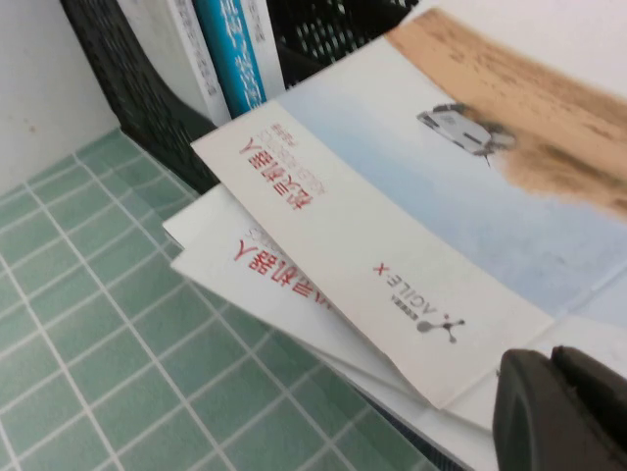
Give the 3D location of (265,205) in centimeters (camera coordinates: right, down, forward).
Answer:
(-2.6, -2.0, 30.9)

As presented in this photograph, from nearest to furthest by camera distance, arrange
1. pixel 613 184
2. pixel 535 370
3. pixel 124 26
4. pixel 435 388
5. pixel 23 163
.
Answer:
pixel 535 370 < pixel 435 388 < pixel 613 184 < pixel 124 26 < pixel 23 163

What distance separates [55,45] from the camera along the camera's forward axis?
495mm

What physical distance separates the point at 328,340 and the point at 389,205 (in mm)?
75

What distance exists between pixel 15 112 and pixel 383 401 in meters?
0.426

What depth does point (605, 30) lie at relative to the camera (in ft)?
1.105

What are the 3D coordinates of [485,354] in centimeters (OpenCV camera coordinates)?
(6.1, 4.0, 21.7)

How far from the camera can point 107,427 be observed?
368mm

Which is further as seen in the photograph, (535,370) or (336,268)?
(336,268)

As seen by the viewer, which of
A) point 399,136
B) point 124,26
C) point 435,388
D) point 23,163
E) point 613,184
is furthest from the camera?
point 23,163

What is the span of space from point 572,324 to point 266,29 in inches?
9.39

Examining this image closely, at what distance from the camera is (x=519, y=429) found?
9.8cm

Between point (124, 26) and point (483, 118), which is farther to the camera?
point (124, 26)

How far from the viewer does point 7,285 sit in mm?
470

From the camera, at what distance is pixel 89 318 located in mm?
432

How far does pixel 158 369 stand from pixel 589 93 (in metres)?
0.300

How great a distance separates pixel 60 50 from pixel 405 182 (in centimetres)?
35.3

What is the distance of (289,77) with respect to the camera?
15.54 inches

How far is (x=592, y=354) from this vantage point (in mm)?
207

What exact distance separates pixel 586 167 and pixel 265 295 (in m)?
0.157

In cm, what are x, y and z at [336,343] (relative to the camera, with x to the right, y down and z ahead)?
(0.9, 4.2, 24.7)

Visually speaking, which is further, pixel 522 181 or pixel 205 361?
pixel 205 361

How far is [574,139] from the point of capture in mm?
285
